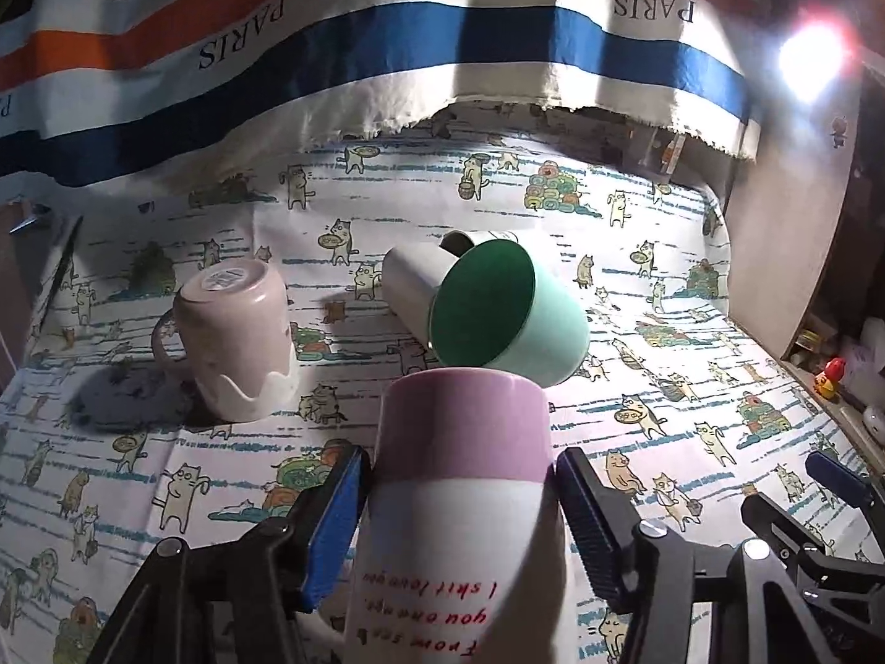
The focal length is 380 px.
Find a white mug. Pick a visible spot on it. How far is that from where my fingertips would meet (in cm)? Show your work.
Where the fingertips would meet: pixel (458, 453), depth: about 13.1 cm
White mug: pixel (412, 288), depth: about 30.9 cm
Forward = object depth - fingertip depth = 30.9 - 13.1 = 17.8 cm
Right of the fingertips: about -3.8 cm
Down from the fingertips: about -8.9 cm
Total distance = sqrt(forward^2 + right^2 + down^2) = sqrt(17.8^2 + (-3.8)^2 + (-8.9)^2) = 20.3 cm
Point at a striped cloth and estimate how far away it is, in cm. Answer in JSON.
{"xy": [400, 46], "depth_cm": 22.5}
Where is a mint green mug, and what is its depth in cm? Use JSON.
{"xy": [505, 319], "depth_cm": 27.5}
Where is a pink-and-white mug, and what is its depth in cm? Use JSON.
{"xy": [462, 535], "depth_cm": 8.2}
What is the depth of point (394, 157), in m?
0.37
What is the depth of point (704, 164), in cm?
45.7
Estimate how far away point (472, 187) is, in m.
0.40
